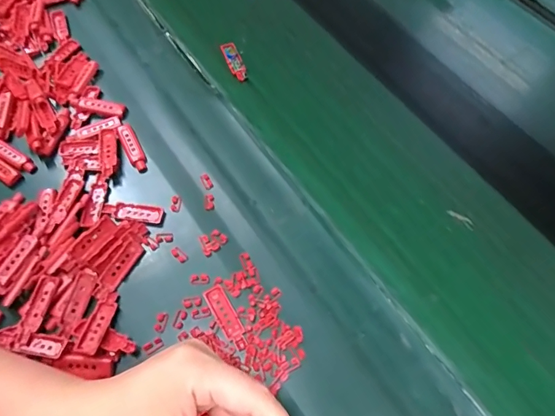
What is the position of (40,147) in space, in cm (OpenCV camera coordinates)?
(-22.7, -5.8, 40.9)

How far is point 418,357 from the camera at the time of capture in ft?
1.088

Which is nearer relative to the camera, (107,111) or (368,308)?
(368,308)

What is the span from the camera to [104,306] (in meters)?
0.345

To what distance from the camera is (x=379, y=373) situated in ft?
1.085

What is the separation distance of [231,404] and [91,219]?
0.238 metres

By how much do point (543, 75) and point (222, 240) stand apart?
699 millimetres

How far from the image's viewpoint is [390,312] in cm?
35.1

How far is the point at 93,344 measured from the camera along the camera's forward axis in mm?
325

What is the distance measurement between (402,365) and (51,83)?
1.425 ft

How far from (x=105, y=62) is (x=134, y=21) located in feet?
0.266

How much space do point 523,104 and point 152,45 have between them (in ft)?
2.212

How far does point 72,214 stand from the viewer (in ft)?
1.234

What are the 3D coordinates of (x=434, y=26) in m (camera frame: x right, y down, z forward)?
(0.297, -0.344, 0.807)

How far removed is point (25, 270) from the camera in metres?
0.357

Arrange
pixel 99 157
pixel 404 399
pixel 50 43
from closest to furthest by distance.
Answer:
1. pixel 404 399
2. pixel 99 157
3. pixel 50 43

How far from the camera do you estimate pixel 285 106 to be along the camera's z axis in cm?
48.8

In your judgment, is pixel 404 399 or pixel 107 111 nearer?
pixel 404 399

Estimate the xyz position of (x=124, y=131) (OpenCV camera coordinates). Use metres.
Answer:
(-0.151, -0.076, 0.423)

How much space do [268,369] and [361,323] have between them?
82mm

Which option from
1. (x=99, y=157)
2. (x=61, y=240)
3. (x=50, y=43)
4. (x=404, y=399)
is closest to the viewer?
(x=404, y=399)

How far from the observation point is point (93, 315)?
340 mm

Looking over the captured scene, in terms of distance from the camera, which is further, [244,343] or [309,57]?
[309,57]
